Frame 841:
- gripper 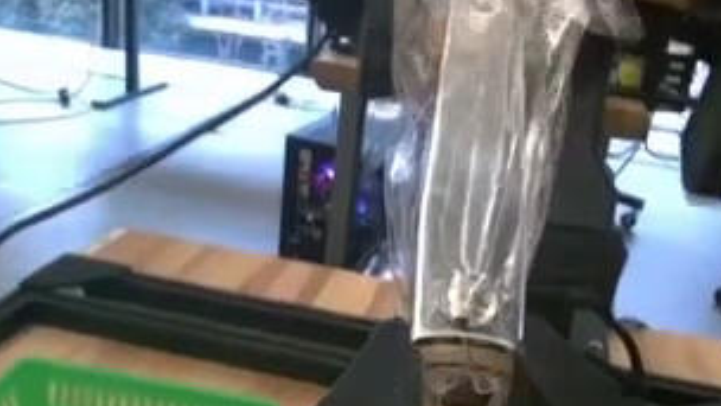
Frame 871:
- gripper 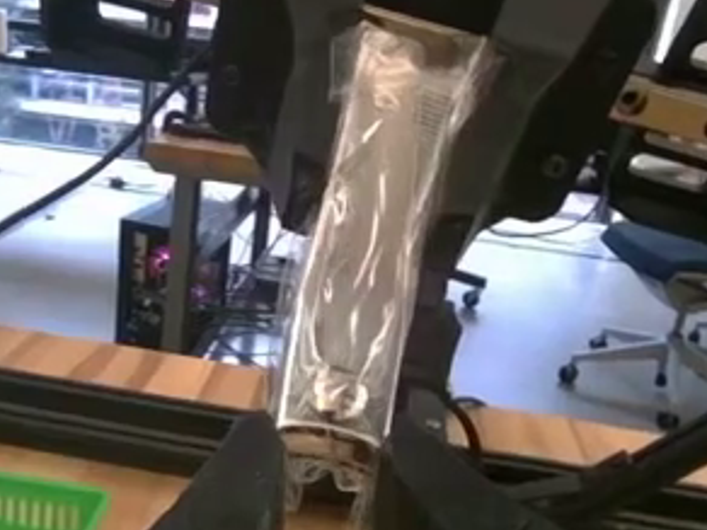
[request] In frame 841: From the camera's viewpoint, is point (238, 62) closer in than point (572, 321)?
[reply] No
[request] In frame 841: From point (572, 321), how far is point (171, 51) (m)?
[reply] Around 4.35 meters
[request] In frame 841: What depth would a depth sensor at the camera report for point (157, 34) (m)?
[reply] Around 4.55 meters
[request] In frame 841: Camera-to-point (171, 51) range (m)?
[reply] Around 4.56 meters
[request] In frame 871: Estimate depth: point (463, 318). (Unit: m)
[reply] Around 3.16 meters
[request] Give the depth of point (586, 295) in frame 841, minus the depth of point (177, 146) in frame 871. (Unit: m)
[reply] -1.28 meters
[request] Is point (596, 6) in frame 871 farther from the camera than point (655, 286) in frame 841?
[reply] No
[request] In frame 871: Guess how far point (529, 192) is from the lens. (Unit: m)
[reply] Around 0.19 meters
